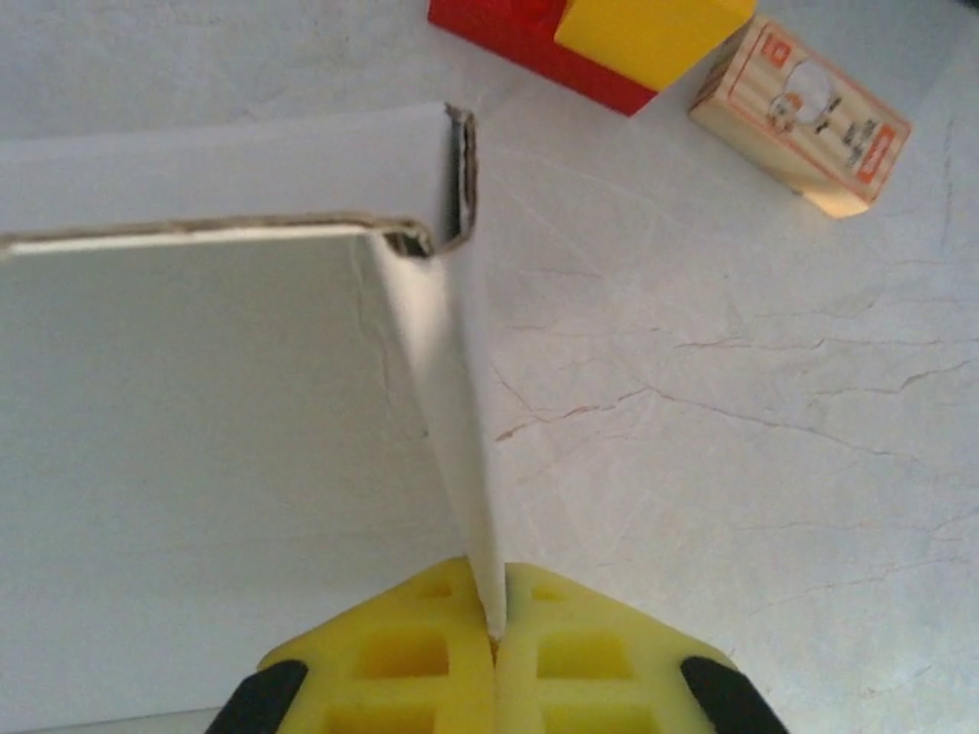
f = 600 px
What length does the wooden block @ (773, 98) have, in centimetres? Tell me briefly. The estimate for the length of the wooden block @ (773, 98) is 6.1 cm.
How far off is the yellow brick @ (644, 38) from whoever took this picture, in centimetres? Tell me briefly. The z-distance from the camera to the yellow brick @ (644, 38) is 13.7 cm.
